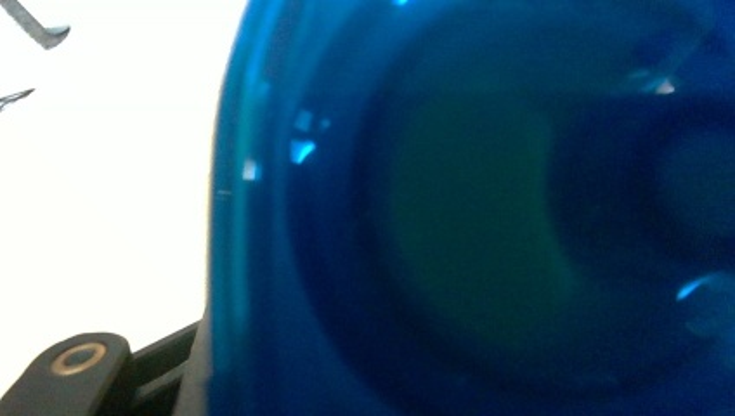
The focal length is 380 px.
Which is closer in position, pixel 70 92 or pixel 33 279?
pixel 33 279

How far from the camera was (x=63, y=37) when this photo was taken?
0.960 metres

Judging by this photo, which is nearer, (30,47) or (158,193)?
(158,193)

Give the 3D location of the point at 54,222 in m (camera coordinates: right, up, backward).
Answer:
(-0.172, -0.008, -0.205)

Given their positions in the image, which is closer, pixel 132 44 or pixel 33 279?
pixel 33 279

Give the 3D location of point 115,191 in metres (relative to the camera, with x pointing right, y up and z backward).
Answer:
(-0.139, 0.009, -0.206)

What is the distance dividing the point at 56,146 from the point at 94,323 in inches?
4.15

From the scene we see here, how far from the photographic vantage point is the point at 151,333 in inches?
7.36

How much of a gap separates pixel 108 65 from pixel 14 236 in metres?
0.110

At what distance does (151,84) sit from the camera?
22.0 centimetres

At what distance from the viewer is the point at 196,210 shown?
0.200m

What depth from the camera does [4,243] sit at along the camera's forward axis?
204 mm

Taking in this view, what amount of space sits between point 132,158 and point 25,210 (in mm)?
66

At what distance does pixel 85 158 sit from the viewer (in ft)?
0.696

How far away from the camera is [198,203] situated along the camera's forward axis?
201 millimetres

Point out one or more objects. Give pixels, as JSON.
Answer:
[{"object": "blue bottle", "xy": [484, 208]}]

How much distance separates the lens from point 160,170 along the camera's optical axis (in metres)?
0.207

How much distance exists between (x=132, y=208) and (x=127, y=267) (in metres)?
0.032
